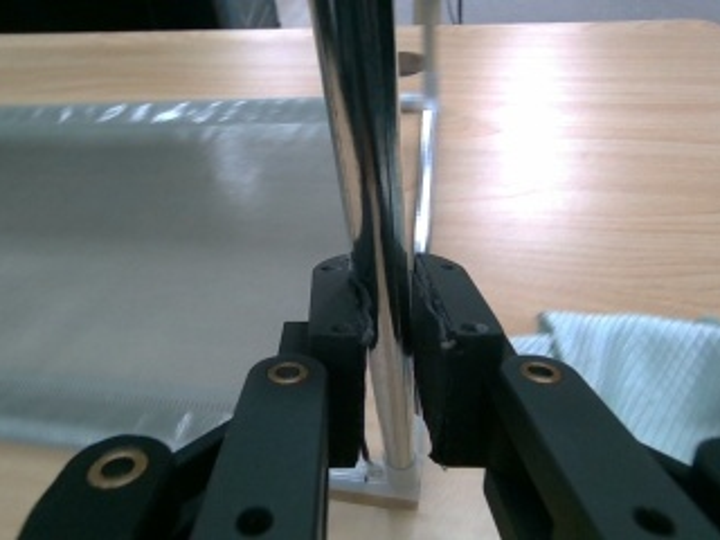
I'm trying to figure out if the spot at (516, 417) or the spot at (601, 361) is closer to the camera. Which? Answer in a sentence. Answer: The spot at (516, 417) is closer to the camera.
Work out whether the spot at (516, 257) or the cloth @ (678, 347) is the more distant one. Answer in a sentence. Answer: That would be the spot at (516, 257).
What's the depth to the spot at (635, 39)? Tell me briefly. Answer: Estimated at 39 cm.
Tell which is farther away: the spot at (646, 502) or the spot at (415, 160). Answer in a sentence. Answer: The more distant is the spot at (415, 160).
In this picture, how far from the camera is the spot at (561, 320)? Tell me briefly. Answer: About 18 cm from the camera.
